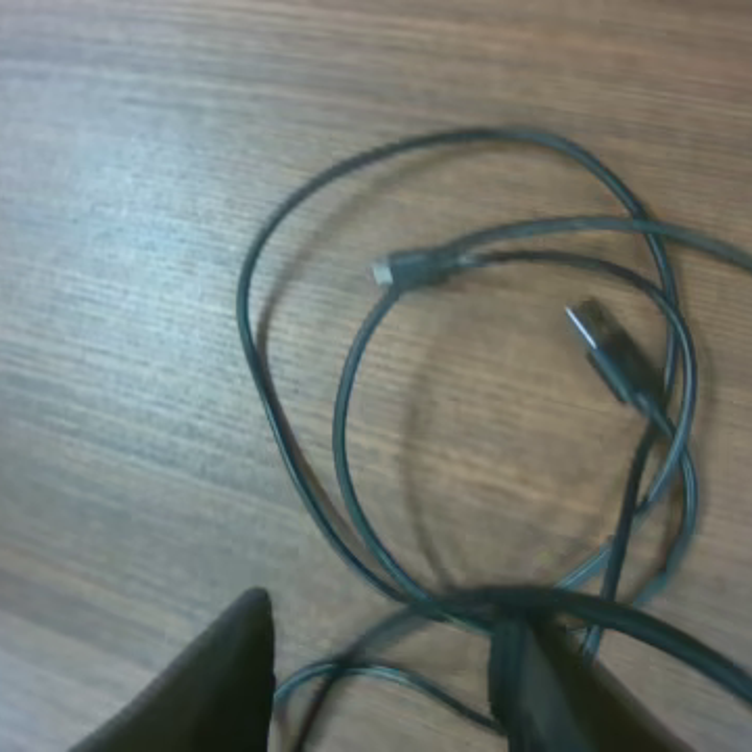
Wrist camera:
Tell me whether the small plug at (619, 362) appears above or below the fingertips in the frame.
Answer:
Above.
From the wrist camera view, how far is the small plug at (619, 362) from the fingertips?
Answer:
119 mm.
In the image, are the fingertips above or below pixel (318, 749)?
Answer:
Above.
